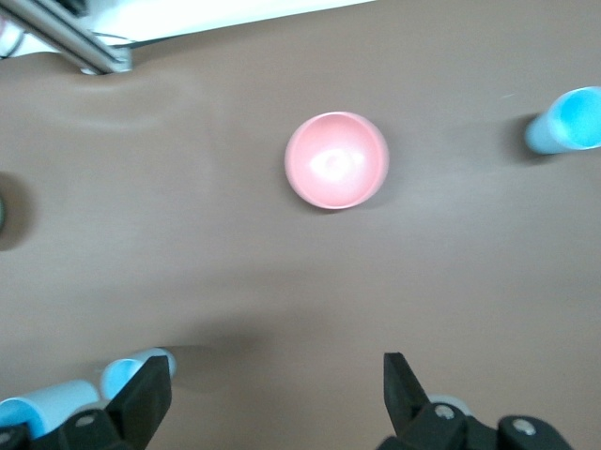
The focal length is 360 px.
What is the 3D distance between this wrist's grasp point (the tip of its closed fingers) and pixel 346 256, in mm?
397

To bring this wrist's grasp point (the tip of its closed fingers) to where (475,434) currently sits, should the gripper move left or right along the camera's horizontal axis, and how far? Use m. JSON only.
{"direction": "right", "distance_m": 0.059}

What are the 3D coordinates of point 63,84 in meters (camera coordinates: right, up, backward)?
(-0.401, 0.238, -0.603)

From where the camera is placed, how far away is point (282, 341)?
56.5 cm

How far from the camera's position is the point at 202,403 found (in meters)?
0.579

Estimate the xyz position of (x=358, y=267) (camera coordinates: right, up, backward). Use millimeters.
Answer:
(84, -62, -551)

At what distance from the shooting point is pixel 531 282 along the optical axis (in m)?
0.523

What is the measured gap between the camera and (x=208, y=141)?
57.6 cm

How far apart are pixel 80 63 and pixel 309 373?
58.5cm

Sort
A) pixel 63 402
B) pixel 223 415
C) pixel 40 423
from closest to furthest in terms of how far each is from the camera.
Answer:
pixel 40 423 → pixel 63 402 → pixel 223 415

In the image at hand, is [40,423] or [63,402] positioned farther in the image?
[63,402]

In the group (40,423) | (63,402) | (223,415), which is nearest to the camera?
(40,423)

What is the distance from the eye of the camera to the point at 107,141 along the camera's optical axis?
0.595 meters

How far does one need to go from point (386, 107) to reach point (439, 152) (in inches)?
4.11

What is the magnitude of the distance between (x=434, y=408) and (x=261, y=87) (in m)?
0.544

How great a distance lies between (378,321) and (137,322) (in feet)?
1.272

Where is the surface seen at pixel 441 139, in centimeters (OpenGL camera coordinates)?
(20.6, 13.0, -53.7)

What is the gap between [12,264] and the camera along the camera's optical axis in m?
0.615

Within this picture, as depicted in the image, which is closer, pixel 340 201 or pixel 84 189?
pixel 340 201

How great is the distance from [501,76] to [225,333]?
0.570m

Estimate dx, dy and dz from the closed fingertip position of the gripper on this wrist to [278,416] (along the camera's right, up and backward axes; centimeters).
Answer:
(-2.7, -23.9, -40.2)

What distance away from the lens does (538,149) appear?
51.5 cm

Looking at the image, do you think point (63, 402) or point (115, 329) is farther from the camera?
point (115, 329)

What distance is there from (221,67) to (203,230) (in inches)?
10.21

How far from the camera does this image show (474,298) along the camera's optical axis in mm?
532

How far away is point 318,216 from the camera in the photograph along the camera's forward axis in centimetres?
55.7

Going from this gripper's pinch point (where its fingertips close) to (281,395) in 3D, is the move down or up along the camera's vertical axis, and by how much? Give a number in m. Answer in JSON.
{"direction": "down", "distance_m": 0.204}
